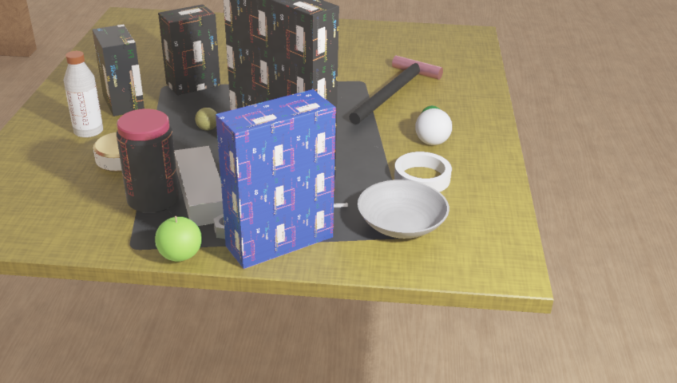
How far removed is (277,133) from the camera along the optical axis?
105.1cm

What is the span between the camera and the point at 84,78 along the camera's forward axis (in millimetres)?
1389

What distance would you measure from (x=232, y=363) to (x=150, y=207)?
0.778m

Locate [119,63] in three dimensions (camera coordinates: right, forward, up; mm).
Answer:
(-409, 1460, 239)

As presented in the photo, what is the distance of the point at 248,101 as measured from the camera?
4.363ft

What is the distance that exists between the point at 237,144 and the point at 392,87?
0.631 m

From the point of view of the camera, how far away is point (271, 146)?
3.465 feet

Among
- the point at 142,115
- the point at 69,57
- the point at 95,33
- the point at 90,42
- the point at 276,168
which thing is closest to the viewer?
the point at 276,168

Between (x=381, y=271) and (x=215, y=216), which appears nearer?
(x=381, y=271)

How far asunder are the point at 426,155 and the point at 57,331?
1143mm

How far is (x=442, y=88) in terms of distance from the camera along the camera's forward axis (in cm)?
164.2

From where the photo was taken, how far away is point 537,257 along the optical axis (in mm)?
1180

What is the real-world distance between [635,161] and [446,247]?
69.61 inches

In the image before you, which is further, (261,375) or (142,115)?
(261,375)

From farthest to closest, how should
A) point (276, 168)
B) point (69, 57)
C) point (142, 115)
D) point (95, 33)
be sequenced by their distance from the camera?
point (95, 33)
point (69, 57)
point (142, 115)
point (276, 168)

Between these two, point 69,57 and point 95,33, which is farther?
point 95,33

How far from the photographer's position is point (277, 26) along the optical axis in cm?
119.9

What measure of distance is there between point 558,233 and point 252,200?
151.0 cm

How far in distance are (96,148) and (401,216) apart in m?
0.539

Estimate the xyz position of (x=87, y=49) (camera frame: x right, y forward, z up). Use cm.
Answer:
(-56.7, 176.7, 32.2)

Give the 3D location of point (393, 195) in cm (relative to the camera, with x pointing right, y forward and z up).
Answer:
(9.1, 127.8, -0.6)

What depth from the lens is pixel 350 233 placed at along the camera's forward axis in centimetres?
122.0

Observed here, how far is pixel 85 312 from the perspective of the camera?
2.045 metres
